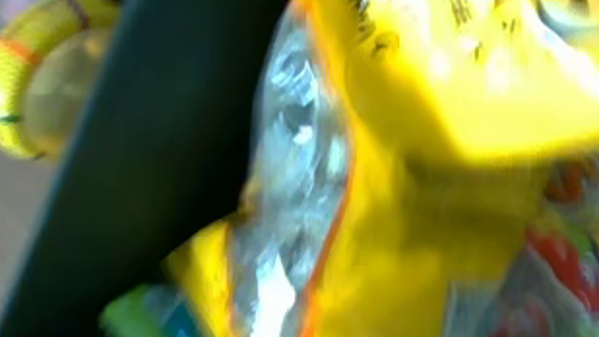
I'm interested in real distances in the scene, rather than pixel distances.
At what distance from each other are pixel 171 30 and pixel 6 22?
0.076 m

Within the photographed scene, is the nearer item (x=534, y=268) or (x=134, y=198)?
(x=534, y=268)

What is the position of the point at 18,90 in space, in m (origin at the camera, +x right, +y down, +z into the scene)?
(-0.076, -0.021, 0.179)

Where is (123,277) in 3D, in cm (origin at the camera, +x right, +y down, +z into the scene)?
(-4.7, 3.0, 17.3)

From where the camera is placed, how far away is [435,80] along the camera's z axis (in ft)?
0.361

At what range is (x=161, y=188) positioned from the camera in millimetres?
162

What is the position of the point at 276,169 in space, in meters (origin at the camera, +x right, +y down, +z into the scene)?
(-0.005, 0.000, 0.134)

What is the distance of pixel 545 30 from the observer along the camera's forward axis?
9.9cm

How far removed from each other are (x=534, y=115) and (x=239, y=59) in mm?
75

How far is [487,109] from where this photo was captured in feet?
0.352

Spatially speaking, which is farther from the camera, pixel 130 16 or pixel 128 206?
pixel 128 206

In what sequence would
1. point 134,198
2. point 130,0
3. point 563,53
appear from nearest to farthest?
point 563,53 < point 130,0 < point 134,198

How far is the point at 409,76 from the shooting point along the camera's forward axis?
0.370ft

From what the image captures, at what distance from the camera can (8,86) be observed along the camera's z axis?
0.179 meters

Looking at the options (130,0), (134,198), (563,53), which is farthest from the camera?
(134,198)

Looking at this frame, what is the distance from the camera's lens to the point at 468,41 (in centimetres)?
10.6

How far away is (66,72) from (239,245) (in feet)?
0.256

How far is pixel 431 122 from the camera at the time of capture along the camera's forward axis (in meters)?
0.113

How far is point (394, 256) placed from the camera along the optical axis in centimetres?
12.2

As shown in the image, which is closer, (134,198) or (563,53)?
(563,53)

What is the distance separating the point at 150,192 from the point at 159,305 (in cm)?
3.7

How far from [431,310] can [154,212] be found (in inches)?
3.02
